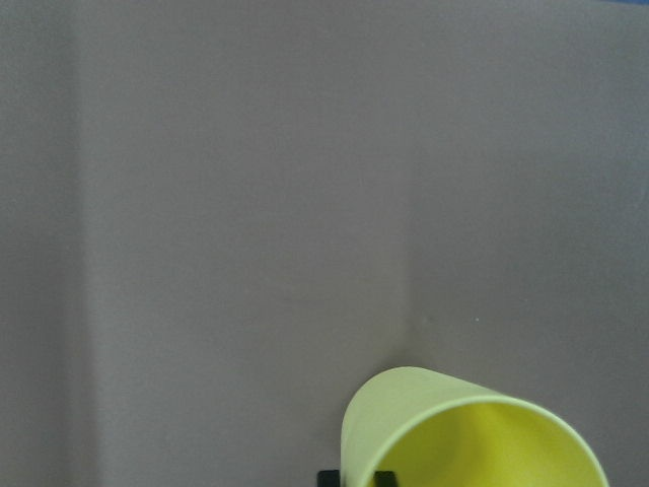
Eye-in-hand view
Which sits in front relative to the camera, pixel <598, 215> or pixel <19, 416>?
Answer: Pixel <19, 416> is closest.
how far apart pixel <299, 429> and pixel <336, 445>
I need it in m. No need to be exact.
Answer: It comes to 0.02 m.
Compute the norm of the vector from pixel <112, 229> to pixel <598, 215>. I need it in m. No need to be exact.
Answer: About 0.24 m.
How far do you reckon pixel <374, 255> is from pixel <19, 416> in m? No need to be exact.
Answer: approx 0.17 m
